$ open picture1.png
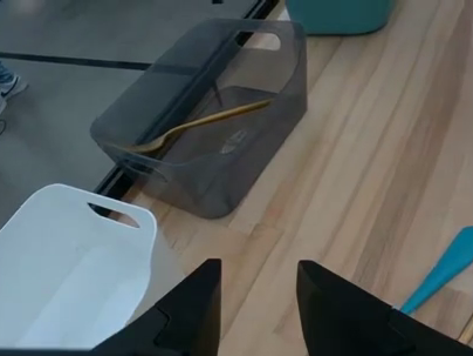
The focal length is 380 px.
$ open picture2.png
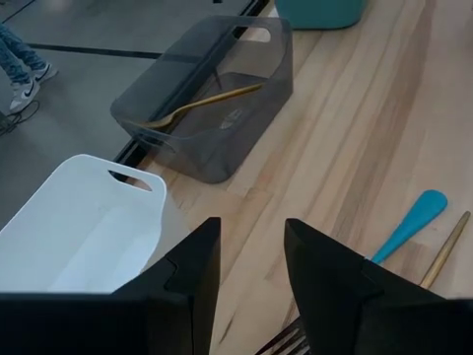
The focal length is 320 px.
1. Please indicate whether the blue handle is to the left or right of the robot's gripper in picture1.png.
right
